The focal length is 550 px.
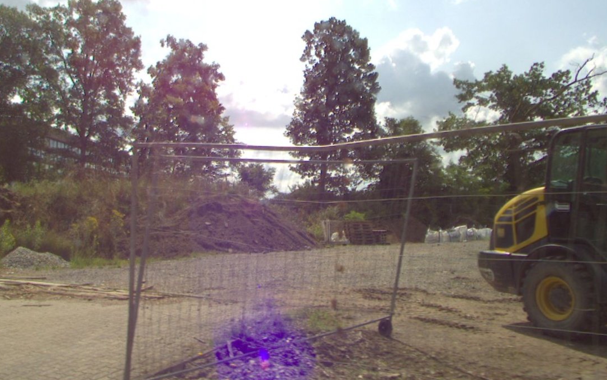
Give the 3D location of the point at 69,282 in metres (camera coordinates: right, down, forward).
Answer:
(-4.60, 1.74, 10.31)

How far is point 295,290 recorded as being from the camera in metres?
9.78

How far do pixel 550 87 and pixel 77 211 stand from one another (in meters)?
57.5

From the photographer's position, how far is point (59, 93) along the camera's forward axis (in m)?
63.5

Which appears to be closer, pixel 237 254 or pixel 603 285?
pixel 603 285

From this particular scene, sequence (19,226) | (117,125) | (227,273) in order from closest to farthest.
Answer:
(227,273) < (19,226) < (117,125)

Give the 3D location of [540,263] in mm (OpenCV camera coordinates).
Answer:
(2966, 904, 7249)

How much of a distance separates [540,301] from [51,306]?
22.6 feet

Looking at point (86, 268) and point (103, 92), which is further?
point (103, 92)

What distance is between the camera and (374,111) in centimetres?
6043

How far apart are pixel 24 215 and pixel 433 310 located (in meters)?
14.6

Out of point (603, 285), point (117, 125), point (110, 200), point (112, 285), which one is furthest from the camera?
point (117, 125)

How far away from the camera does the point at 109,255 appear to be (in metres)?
17.1

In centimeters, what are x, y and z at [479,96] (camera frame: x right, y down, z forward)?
(1951, -998, 6426)

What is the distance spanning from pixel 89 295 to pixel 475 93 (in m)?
60.7

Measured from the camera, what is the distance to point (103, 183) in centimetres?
2095

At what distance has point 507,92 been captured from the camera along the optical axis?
6854cm

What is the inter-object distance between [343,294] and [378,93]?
53.6 m

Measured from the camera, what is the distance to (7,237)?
50.0 feet

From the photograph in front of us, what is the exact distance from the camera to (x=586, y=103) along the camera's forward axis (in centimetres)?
5302

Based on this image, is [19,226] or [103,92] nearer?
[19,226]

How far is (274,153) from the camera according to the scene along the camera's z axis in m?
3.44

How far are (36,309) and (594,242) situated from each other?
758 centimetres
